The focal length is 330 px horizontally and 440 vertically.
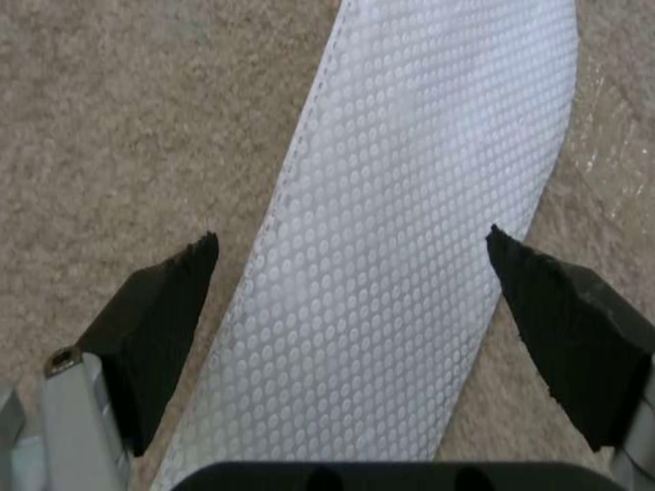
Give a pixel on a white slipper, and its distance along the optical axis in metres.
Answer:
(410,226), 0.139 metres

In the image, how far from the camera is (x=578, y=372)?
8.6 centimetres

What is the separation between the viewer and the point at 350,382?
12.9 cm

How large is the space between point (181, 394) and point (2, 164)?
0.093 m

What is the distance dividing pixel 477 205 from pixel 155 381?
13.1 cm

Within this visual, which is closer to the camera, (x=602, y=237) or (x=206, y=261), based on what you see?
(x=206, y=261)

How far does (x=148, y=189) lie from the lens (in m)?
0.132

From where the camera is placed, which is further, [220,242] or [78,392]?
[220,242]

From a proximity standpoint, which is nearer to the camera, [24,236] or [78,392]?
[78,392]

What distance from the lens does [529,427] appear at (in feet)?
0.482

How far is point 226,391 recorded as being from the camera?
4.67 inches

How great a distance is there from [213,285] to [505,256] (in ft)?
0.362

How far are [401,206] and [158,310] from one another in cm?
9.4

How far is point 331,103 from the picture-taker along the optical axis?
0.132 m

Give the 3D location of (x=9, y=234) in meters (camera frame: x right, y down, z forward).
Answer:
(-0.118, -0.002, 0.123)

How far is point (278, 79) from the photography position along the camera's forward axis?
5.68 inches

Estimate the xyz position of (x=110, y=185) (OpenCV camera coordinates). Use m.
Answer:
(-0.085, -0.017, 0.130)

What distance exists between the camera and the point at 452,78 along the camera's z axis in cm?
14.7
